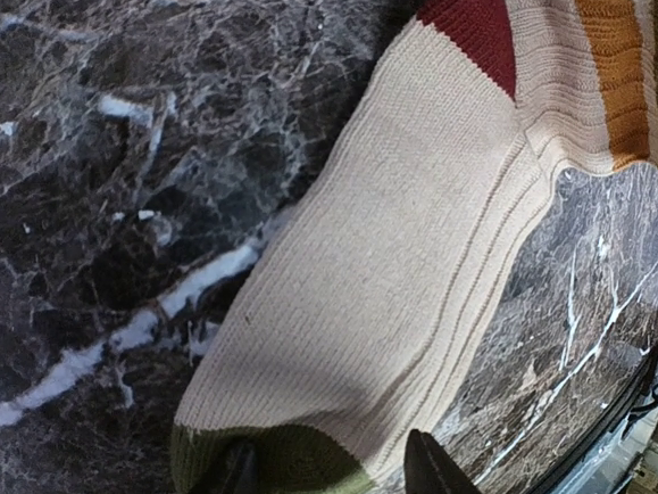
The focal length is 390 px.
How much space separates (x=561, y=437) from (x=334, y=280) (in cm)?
24.1

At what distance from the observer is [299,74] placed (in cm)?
7.9

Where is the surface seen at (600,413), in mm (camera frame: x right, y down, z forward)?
(233, 142, 257)

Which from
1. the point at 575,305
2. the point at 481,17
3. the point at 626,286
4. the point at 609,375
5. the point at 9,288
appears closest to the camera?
the point at 9,288

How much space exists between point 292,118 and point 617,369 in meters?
0.320

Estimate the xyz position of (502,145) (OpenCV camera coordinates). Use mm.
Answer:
(51, -29, 103)

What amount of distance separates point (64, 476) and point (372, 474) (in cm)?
9.6

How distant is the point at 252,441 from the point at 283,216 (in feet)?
0.185

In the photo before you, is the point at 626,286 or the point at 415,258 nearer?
the point at 415,258

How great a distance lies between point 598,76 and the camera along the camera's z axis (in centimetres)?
9.6

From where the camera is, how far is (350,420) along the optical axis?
4.04 inches

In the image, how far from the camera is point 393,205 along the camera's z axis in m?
0.093

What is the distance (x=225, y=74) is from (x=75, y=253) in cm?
4.7

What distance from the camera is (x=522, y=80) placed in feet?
0.331

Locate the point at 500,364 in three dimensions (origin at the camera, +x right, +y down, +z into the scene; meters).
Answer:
(0.070, 0.048, 0.144)

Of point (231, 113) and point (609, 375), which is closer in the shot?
point (231, 113)

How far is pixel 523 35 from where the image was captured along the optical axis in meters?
0.095

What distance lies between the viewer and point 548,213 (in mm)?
136

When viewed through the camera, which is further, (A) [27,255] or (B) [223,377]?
(B) [223,377]

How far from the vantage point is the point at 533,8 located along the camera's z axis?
9.1 cm

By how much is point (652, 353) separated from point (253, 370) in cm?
45.5

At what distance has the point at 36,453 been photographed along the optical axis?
0.222ft

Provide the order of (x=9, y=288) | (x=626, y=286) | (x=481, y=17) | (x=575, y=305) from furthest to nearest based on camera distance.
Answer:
(x=626, y=286), (x=575, y=305), (x=481, y=17), (x=9, y=288)
